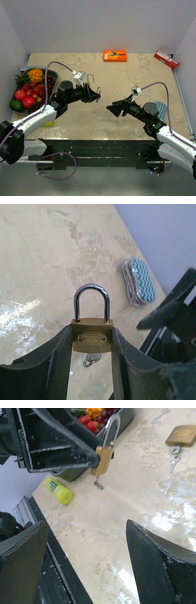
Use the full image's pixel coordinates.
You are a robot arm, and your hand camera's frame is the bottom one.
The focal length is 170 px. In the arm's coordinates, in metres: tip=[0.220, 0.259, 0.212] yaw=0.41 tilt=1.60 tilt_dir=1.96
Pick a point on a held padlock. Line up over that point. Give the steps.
Held padlock: at (104, 458)
Where the gripper would land: (167, 581)
Gap right in the picture: about 0.025 m (measured in the arm's xy plane; from this camera angle, the point appears left of the landing spot)
Gap up in the picture: about 0.074 m
Picture right, in the arm's axes = (cos(yaw), sin(yaw)) = (cos(0.41), sin(0.41)) = (0.917, 0.399)
Picture up, in the arm's axes = (-sin(yaw), cos(yaw)) = (-0.399, 0.917)
Move = gap right * picture right + gap up * picture up = 0.025 * (0.917, 0.399) + 0.074 * (-0.399, 0.917) = (-0.007, 0.078) m
Goal = tip + move = (0.220, 0.259) + (-0.007, 0.078) = (0.213, 0.337) m
Distance to move = sqrt((-0.007)^2 + 0.078^2) = 0.078 m
Lined up to begin with (within 0.02 m)? 0.078 >= 0.02, so no
